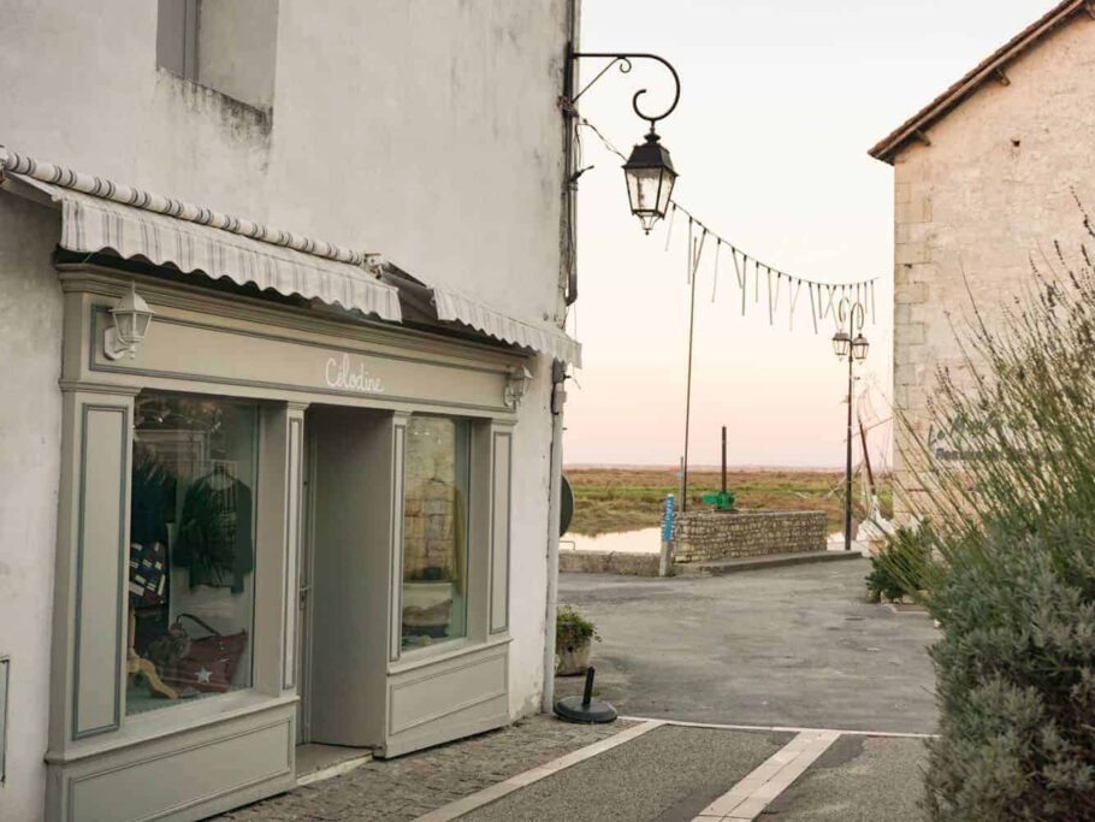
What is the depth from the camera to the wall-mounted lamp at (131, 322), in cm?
609.8
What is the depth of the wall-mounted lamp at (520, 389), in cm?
1016.4
